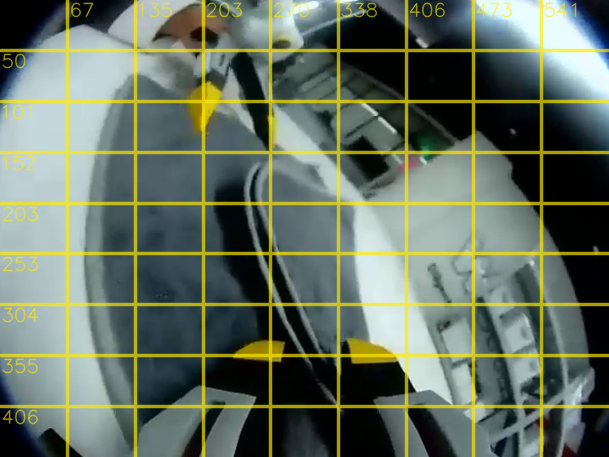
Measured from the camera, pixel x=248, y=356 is 7.8 cm away.
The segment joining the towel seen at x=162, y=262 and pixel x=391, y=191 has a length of 280.7 cm.
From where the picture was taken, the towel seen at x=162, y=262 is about 8.0 cm away.
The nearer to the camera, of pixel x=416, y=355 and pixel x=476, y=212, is pixel x=416, y=355.
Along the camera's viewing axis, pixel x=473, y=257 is 194.2 cm out.
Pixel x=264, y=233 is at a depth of 12.1 cm.
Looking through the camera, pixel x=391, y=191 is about 258.7 cm away.
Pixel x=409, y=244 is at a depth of 245.3 cm.
